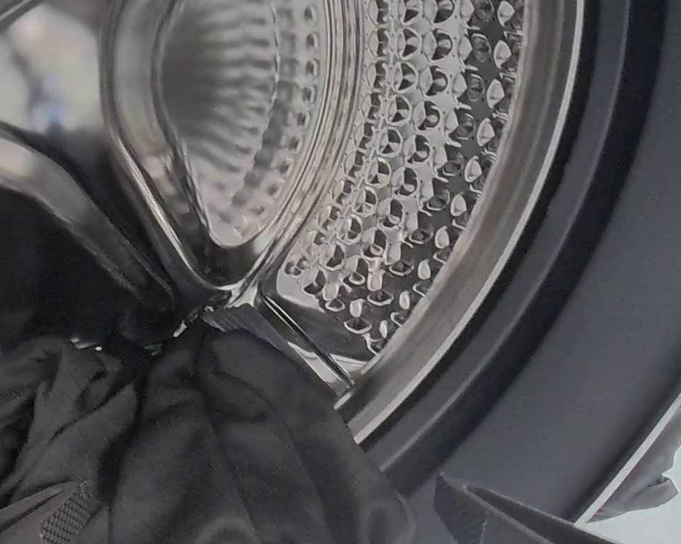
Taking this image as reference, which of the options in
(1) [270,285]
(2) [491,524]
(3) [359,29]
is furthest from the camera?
(1) [270,285]

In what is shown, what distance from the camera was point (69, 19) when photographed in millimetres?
146

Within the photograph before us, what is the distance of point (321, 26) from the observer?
0.29 meters

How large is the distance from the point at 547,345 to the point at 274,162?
11.09 inches

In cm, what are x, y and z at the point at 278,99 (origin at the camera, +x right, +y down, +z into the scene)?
(-5.1, -15.8, 31.6)

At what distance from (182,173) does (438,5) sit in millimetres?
223

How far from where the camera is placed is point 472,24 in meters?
0.22

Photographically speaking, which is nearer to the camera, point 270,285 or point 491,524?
point 491,524

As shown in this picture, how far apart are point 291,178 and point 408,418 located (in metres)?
0.27

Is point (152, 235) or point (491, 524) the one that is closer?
point (491, 524)

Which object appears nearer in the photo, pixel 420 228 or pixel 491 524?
pixel 491 524

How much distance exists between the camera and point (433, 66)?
249mm

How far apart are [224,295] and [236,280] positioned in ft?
0.07

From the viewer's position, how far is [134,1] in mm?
168

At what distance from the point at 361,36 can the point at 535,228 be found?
0.24 metres

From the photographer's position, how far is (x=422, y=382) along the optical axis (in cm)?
14.1

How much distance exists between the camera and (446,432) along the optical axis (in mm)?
129

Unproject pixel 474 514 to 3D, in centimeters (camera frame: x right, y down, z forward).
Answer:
(3.6, 5.8, 7.9)

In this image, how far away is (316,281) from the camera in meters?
0.33

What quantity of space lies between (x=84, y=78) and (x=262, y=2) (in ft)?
0.54

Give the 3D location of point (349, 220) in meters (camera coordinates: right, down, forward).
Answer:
(0.008, -0.045, 0.320)

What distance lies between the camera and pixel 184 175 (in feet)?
0.86

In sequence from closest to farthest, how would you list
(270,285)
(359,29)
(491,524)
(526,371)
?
(491,524), (526,371), (359,29), (270,285)
